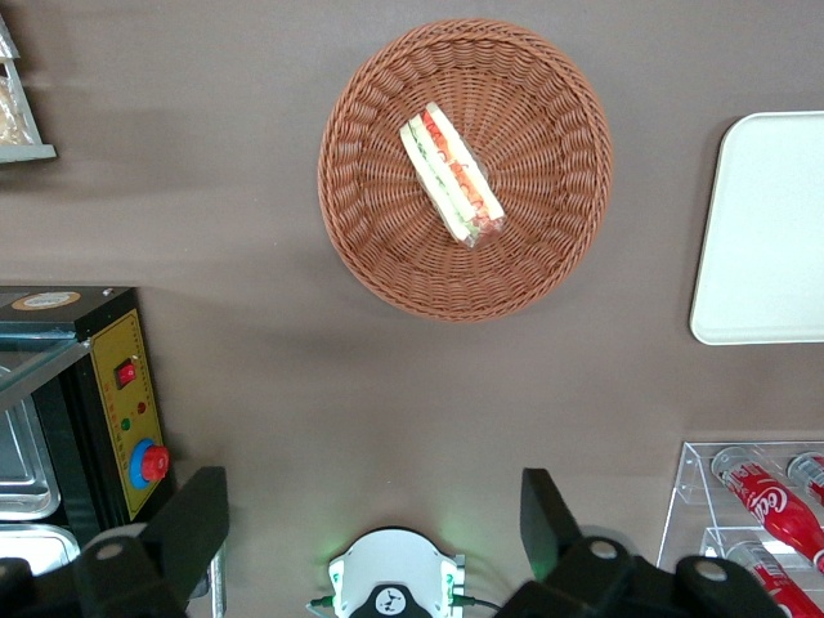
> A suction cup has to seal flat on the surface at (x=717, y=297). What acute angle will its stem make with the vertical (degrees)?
0
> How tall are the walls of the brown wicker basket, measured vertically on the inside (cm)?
4
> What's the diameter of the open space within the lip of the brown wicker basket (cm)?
27
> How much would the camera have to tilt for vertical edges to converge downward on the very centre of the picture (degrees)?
20
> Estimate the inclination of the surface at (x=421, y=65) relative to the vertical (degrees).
30
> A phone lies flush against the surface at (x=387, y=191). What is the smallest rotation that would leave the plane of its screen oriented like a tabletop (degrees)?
3
